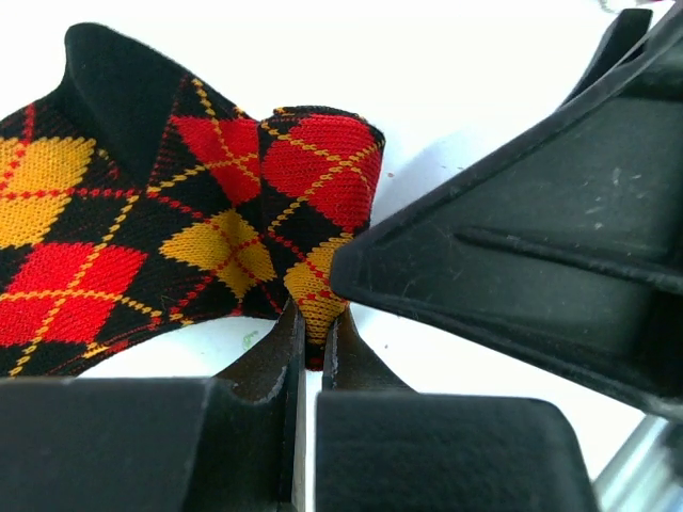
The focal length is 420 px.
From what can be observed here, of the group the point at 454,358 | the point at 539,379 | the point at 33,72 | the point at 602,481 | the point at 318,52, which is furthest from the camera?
the point at 602,481

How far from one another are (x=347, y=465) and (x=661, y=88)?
8.8 cm

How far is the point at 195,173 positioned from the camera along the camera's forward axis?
5.58 inches

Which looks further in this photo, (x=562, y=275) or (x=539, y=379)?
(x=539, y=379)

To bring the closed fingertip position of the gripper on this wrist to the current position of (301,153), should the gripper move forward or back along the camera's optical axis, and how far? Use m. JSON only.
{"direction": "back", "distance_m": 0.024}

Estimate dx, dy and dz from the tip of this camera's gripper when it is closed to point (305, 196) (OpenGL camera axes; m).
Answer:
(-0.004, 0.037, 0.022)

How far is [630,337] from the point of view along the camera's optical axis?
89mm

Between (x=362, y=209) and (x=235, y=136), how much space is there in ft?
0.18

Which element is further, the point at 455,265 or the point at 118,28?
the point at 118,28

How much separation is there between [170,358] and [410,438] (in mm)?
144

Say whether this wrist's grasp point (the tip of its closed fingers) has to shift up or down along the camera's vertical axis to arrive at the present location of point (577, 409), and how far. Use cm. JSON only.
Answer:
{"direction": "down", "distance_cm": 7.5}

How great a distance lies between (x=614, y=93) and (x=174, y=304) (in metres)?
0.13

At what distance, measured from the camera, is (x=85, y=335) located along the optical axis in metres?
0.13

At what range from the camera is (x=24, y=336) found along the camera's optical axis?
12.8cm

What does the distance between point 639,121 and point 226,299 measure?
129 millimetres

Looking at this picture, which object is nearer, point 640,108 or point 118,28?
point 640,108

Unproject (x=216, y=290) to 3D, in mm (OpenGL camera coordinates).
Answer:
(-44, -11, -149)

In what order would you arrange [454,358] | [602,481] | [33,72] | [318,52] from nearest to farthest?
1. [33,72]
2. [318,52]
3. [454,358]
4. [602,481]

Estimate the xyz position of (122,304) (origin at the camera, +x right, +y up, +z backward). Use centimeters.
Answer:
(-7.2, -1.5, -13.7)

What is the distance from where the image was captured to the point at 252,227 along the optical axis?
154 millimetres

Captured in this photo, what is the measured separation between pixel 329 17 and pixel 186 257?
0.376 ft

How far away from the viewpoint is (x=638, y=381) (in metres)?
0.08

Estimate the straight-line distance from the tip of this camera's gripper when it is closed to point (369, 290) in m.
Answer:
0.05

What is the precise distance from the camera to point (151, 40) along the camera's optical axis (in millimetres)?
146

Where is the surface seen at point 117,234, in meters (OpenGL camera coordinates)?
(-0.073, 0.008, -0.136)

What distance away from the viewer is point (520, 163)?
89 millimetres

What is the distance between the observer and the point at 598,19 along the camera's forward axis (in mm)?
238
